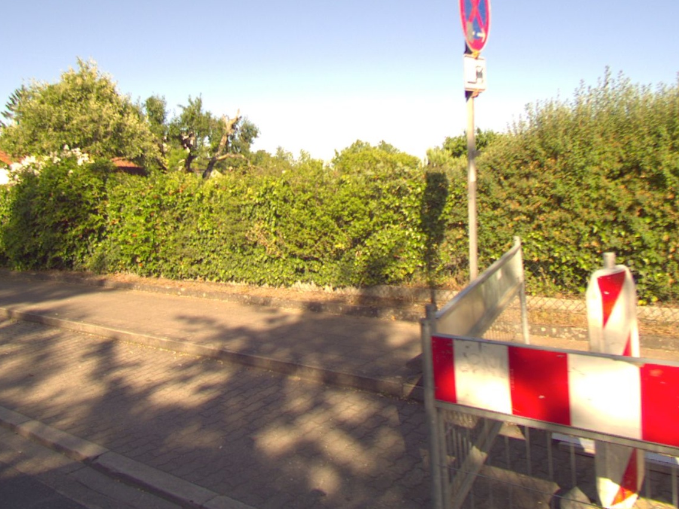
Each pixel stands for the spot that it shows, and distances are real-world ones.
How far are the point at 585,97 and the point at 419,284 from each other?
100 inches

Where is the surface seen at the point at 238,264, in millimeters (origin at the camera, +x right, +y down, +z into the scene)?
(-1443, 140, 8454)

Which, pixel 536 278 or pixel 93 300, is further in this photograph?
pixel 93 300

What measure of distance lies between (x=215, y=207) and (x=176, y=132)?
28.8ft

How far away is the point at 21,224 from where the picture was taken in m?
11.0

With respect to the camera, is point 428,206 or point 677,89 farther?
point 428,206

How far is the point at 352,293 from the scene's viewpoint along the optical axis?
743 centimetres

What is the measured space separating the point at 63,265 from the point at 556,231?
28.5 feet

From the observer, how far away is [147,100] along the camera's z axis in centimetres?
1619

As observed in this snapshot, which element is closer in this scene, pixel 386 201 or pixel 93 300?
pixel 386 201

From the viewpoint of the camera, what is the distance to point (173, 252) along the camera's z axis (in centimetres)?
908

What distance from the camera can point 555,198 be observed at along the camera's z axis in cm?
610

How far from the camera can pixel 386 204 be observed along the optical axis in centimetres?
741

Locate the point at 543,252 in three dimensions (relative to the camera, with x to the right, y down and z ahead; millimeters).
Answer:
(1970, -34, 6227)

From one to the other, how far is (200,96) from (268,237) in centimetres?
1462

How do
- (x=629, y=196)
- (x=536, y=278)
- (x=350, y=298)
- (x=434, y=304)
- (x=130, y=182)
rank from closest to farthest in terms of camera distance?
(x=629, y=196) < (x=536, y=278) < (x=434, y=304) < (x=350, y=298) < (x=130, y=182)

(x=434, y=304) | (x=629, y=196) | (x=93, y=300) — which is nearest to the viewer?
(x=629, y=196)

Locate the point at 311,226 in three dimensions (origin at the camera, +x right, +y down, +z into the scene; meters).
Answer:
(-0.36, -0.34, 7.50)

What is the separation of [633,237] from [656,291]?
497 millimetres

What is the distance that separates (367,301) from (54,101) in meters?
10.2

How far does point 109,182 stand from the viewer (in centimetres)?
998

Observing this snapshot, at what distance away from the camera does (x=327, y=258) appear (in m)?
7.68

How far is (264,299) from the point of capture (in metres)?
7.81
